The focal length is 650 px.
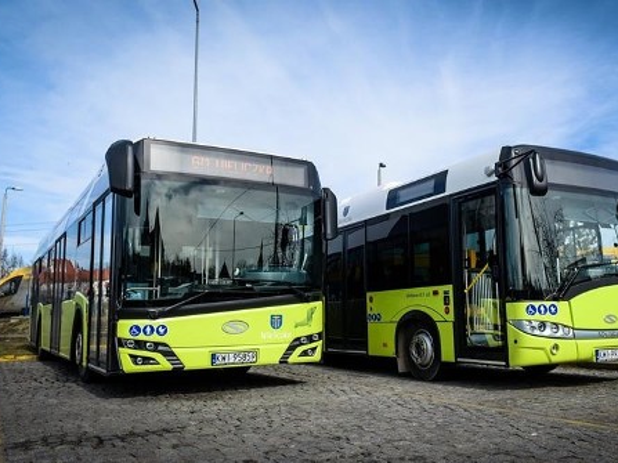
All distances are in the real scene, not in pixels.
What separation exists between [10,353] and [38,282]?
288 cm

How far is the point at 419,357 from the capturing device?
10446 mm

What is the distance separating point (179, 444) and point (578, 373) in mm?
7953

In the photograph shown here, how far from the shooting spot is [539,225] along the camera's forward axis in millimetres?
8598

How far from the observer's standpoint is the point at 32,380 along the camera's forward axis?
38.5ft

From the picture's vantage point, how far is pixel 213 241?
865 cm

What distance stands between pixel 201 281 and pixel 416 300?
12.2 feet

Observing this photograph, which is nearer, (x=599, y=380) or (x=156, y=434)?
(x=156, y=434)

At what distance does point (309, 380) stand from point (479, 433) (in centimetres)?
537

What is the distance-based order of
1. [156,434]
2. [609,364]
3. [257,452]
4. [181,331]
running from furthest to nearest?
1. [609,364]
2. [181,331]
3. [156,434]
4. [257,452]

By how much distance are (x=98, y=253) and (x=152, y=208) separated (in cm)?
172

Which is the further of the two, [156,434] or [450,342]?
[450,342]

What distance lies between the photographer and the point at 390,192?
38.7ft

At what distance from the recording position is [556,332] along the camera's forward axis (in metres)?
8.35

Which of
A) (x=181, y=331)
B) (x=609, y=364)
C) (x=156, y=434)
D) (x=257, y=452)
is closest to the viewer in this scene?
(x=257, y=452)

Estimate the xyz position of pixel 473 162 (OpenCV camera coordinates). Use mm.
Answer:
(2471, -1039, 9669)

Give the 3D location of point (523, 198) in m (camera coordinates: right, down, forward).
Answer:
(2.90, -0.45, 8.66)

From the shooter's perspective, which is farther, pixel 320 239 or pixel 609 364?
pixel 609 364

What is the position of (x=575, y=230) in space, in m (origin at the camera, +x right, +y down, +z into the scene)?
(3.68, -0.02, 8.78)

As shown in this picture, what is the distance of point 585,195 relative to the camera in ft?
30.0

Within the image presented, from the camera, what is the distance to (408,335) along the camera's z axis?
429 inches

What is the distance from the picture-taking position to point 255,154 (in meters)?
9.59

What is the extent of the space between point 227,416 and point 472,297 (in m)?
4.06
